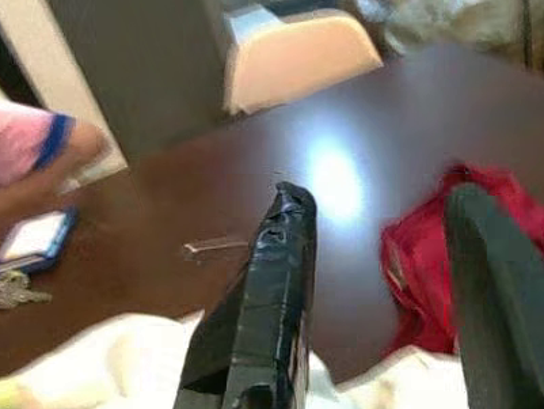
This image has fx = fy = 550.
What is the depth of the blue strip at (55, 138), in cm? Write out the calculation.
Actual span ≈ 7.4 cm
Edge pixels: (44, 166), (65, 116)
Apparent span = √((65 - 44)² + (166 - 116)²) = 54 px
Depth = focal length · actual span / apparent span = 550 · 7.4 / 54 = 75.4 cm
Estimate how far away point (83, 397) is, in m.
0.247
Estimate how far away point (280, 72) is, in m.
0.875
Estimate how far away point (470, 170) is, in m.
0.405
